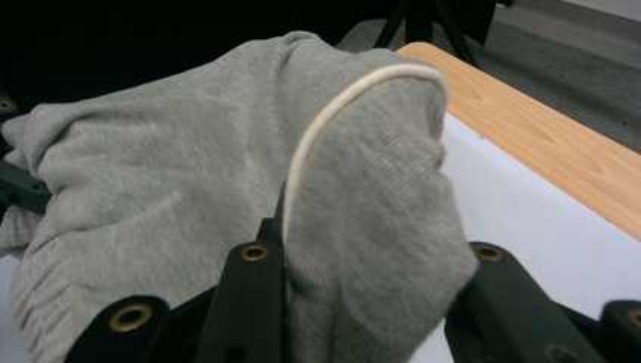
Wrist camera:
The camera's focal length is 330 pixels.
Does pixel column 372, row 339 lie beyond 1 inch of the camera?
=> Yes.
Depth reading at pixel column 351, row 268?
=> 2.8 inches.
Now find how far pixel column 490, row 217 is from pixel column 372, row 339.
=> 9.9 inches.
What's the distance from my viewpoint to pixel column 454, row 52?
=> 53.1 inches.
Distance of pixel column 490, row 217 from the lens?
=> 11.0 inches.
Could you estimate how far pixel column 597, row 158 is from the camera?
=> 12.4 inches.
What distance is pixel column 564, row 192 from the camera at?
=> 11.1 inches.
